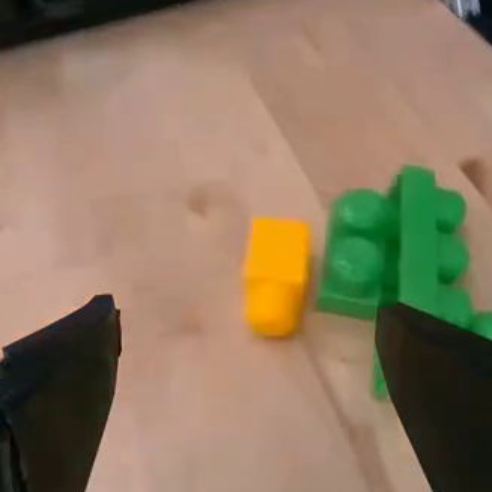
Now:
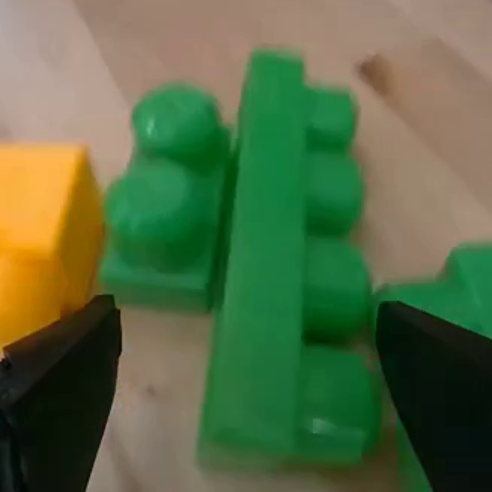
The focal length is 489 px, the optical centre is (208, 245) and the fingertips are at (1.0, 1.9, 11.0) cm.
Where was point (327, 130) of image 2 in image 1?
[449, 220]
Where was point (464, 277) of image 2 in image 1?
out of view
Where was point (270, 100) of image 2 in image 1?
[415, 200]
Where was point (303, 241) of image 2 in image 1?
[436, 285]
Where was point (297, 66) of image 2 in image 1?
[430, 179]
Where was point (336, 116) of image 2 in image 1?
[454, 211]
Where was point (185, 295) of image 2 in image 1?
[368, 309]
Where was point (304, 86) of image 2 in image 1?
[435, 193]
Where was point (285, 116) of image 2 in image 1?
[424, 211]
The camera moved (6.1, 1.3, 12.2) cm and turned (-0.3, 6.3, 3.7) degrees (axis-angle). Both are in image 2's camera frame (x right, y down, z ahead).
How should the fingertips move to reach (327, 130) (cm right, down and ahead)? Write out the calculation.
Match in image 1: (449, 220)
Lens distortion: small
With the camera's turn undone = (449, 220) rotated by (0.3, -6.3, -3.7) degrees = (383, 206)
Disparity in y = 206 − 130 = 76 px
Pixels from centre = 206 − 245 = -39 px
Depth = (focal length × move down − pixels from centre × move ahead) / disparity = (489 × 1.3 − (-39) × 12.2) / 76 = (635.7 − (-475.8)) / 76 = 1111.5 / 76 = 14.6 cm
Right of the camera = (x − centre x) × depth / focal length = (327 − 208) × 14.6 / 489 = 3.6 cm
Down from the camera = (y − centre y) × depth / focal length = (130 − 245) × 14.6 / 489 = -3.4 cm
Offset = (right, down, depth) − fingertips = (3.6, -3.4, 14.6) − (1.0, 1.9, 11.0) = (2.6, -5.3, 3.6) cm
Between the fingers? no
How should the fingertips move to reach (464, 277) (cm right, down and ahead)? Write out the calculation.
Match in image 1: out of view, so can't triangulate
Estimated depth ≈ 11.3 cm
Right of the camera = (x − centre x) × depth / focal length = (464 − 208) × 11.3 / 489 = 5.9 cm
Down from the camera = (y − centre y) × depth / focal length = (277 − 245) × 11.3 / 489 = 0.7 cm
Offset = (right, down, depth) − fingertips = (5.9, 0.7, 11.3) − (1.0, 1.9, 11.0) = (4.9, -1.2, 0.3) cm
Between the fingers? maybe
